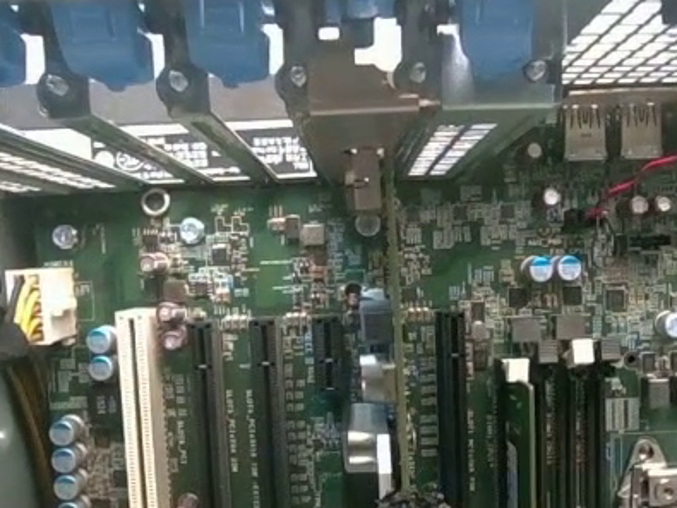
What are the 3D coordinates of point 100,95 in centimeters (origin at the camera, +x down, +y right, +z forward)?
(-2.7, -4.1, 12.1)

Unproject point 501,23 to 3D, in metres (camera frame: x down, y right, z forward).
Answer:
(-0.035, 0.025, 0.105)

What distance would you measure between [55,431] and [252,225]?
9.3cm

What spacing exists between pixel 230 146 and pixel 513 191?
0.348 ft

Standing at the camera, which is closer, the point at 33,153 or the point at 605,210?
the point at 33,153

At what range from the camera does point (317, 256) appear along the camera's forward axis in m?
0.23

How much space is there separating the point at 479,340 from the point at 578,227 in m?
0.05

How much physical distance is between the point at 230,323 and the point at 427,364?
67 mm

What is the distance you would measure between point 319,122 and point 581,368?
0.14 meters

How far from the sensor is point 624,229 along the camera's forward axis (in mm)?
223

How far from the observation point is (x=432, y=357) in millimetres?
224

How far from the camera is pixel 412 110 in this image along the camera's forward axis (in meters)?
0.12

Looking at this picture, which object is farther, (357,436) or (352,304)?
(352,304)

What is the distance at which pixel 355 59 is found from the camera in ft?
0.38

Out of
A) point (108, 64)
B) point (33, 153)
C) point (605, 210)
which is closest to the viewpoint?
point (108, 64)

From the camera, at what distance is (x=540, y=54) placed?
0.380 ft

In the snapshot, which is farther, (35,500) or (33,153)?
(35,500)

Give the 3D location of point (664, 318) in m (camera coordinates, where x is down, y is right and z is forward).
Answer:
(0.021, 0.109, 0.218)

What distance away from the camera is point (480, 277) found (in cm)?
22.5

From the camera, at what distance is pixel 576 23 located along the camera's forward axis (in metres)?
0.13

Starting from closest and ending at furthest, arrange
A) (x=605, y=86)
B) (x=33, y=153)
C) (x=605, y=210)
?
(x=33, y=153), (x=605, y=86), (x=605, y=210)

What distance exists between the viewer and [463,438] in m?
0.22

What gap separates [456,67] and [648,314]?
14.6 centimetres
